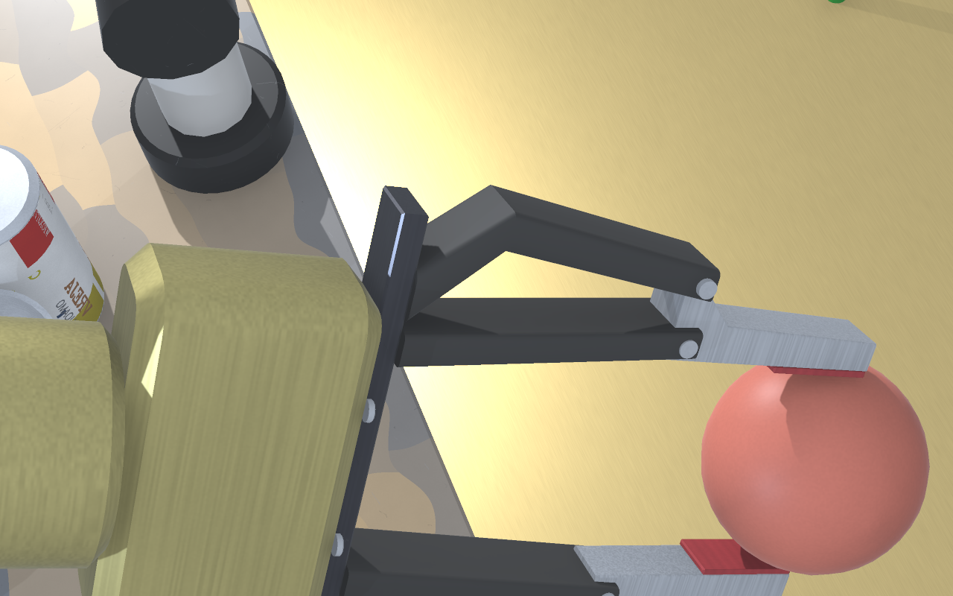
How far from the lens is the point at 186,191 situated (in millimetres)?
885

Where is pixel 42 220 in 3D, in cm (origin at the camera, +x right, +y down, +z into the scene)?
(-22.1, -3.9, 75.4)

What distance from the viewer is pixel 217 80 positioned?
0.825 meters

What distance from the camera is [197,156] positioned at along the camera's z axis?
85.3 centimetres

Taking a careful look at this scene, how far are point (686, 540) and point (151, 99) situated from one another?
1.896 feet

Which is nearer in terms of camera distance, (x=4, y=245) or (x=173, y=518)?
(x=173, y=518)

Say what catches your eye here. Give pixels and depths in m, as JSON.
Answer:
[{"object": "ball", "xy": [814, 468], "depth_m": 0.351}]

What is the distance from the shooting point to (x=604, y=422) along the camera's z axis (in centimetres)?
161.6

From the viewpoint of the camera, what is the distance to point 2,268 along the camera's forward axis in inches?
29.54

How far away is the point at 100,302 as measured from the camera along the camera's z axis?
84.0 centimetres

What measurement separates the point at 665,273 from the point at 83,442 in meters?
0.128

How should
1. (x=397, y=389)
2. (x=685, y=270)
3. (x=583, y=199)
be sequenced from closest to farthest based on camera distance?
1. (x=685, y=270)
2. (x=397, y=389)
3. (x=583, y=199)

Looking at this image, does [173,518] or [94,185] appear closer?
[173,518]

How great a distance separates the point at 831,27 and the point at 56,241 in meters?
1.302

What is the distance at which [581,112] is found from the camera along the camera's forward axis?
181.5 cm

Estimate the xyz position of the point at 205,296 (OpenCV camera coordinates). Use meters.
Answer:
(-0.053, 0.000, 0.287)

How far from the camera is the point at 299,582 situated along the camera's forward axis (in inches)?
12.65

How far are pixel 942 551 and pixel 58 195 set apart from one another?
3.339 ft
